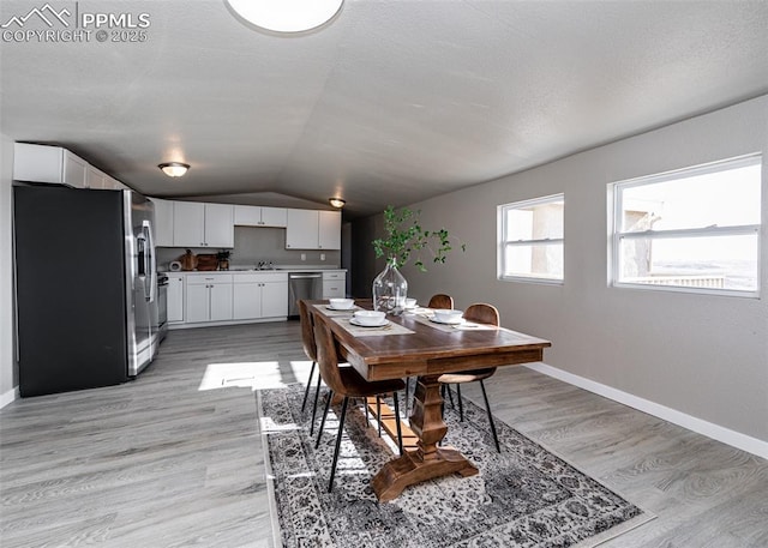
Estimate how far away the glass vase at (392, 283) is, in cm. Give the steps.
Edge pixels: (393, 258), (387, 315)
Real size ≈ 40.5 cm
Size in the image = √((393 − 387)² + (315 − 258)²) = 57 px
Focal length ≈ 360 px
Depth = focal length × real size ÷ size in the image = 360 × 40.5 ÷ 57 = 255.8 cm
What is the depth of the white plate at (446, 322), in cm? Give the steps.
Edge pixels: (429, 320), (463, 321)
Real size ≈ 20.7 cm
Size in the image = √((463 − 429)² + (321 − 320)²) = 34 px
Depth = focal length × real size ÷ size in the image = 360 × 20.7 ÷ 34 = 219.2 cm
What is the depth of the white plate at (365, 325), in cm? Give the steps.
Edge pixels: (349, 322), (387, 324)
Real size ≈ 22.2 cm
Size in the image = √((387 − 349)² + (324 − 322)²) = 38 px
Depth = focal length × real size ÷ size in the image = 360 × 22.2 ÷ 38 = 210.3 cm
